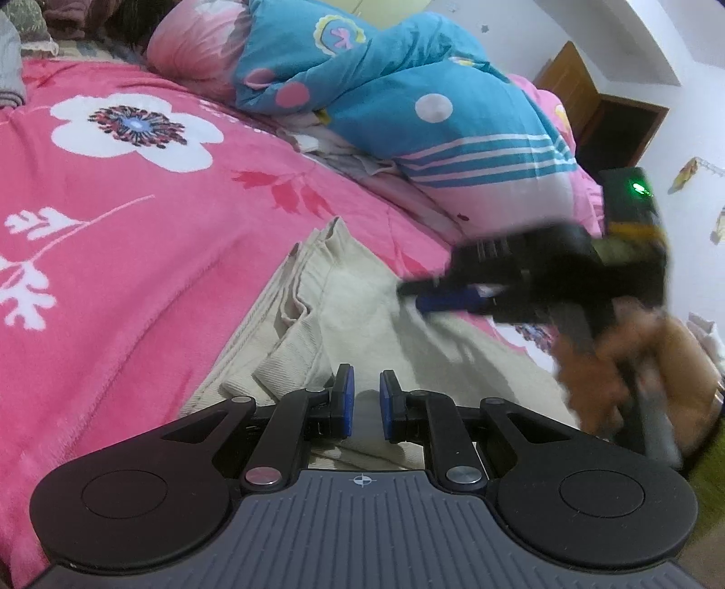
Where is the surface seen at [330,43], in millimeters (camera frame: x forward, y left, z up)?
(480, 60, 454)

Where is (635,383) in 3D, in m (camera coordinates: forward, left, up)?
(0.138, -0.150, -0.047)

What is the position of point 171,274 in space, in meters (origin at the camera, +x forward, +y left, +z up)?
(0.164, 0.105, 0.013)

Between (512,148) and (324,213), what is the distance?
1.014ft

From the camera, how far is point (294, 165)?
18.13 inches

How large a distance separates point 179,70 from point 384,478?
74.3cm

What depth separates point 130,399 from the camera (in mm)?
103

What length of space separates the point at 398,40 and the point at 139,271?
584 mm

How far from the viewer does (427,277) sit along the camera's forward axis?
0.758ft

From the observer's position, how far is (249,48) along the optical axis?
1.457 ft

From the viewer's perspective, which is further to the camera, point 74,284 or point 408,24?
point 408,24

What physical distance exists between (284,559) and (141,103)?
521mm

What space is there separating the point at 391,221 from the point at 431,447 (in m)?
0.446

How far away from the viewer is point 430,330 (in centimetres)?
23.2

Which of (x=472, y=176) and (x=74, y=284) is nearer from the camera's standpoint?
(x=74, y=284)

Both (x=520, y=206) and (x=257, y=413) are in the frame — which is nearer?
(x=257, y=413)

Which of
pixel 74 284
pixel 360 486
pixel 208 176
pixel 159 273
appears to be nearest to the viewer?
pixel 360 486

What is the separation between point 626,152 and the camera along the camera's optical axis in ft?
5.777

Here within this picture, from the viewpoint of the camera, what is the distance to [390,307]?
0.223 metres

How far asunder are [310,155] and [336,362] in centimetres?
49.2

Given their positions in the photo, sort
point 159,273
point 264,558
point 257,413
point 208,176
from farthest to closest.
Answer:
point 208,176
point 159,273
point 257,413
point 264,558

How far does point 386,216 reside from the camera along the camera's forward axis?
0.499 meters

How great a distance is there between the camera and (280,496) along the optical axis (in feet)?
0.180
